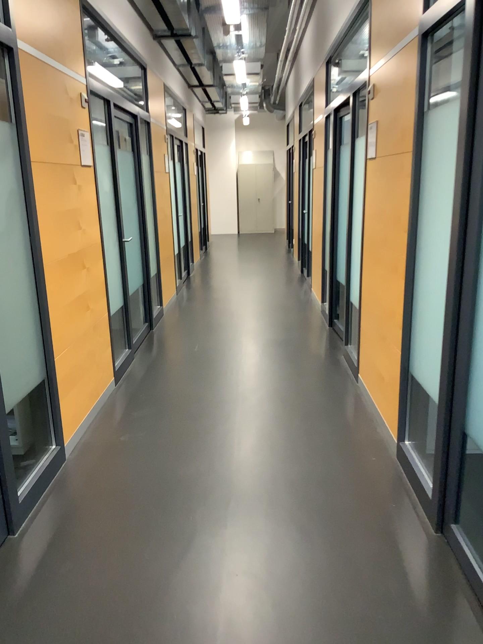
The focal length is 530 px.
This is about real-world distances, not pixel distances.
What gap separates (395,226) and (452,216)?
90 centimetres

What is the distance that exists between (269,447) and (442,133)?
183 cm

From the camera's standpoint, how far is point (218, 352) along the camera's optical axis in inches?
181

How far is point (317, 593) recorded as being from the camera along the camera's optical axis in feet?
6.35

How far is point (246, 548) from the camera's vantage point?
2176 millimetres

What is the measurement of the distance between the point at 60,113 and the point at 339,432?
2.38m

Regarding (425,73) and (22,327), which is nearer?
(425,73)

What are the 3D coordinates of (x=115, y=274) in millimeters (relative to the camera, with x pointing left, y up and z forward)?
(960, 313, 4102)

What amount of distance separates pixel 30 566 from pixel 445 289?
193 cm

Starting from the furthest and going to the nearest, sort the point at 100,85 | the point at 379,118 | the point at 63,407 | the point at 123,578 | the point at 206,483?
the point at 100,85
the point at 379,118
the point at 63,407
the point at 206,483
the point at 123,578

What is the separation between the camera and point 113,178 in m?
4.02

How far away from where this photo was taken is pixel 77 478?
2734mm

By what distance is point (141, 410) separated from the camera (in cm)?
354

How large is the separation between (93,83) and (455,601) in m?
3.44

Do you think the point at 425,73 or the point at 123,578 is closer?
the point at 123,578

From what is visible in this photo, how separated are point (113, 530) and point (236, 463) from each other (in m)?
0.77

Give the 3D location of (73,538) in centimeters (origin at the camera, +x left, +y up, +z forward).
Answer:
(71, -95, 227)

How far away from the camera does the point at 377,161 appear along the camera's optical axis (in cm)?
317

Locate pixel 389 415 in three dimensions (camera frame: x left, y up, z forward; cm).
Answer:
(-85, -57, 304)

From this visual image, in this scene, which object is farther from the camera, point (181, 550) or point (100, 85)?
point (100, 85)

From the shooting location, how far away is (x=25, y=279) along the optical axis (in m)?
2.49

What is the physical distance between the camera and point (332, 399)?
362 centimetres

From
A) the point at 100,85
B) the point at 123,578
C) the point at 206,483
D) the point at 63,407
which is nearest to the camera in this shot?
the point at 123,578
